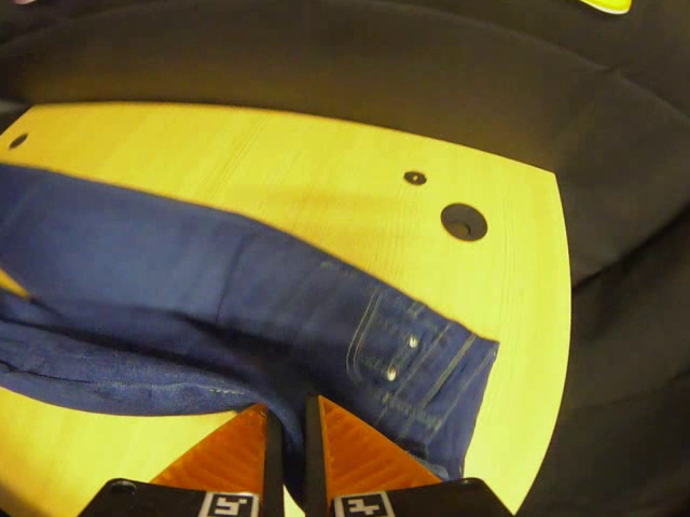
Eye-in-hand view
[request] Depth-wise, which is further back, pixel (x=287, y=8) or pixel (x=494, y=189)?
[reply] pixel (x=494, y=189)
[request] Depth-wise, which is further back, pixel (x=431, y=268) or pixel (x=483, y=465)?
[reply] pixel (x=431, y=268)
[request] Depth-wise, which is further back, pixel (x=323, y=0) or pixel (x=445, y=185)?
[reply] pixel (x=445, y=185)
[request] Based on this photo, what's the distance between pixel (x=431, y=268) and pixel (x=367, y=98) (cm)? Digits only.
[reply] 23.4
[request] What's the distance from my viewpoint to pixel (x=367, y=98) (cm)? Digits only.
[reply] 36.9
[request] Pixel (x=287, y=8) from pixel (x=323, y=0), distance (cm)? Digits only.
[reply] 3.7
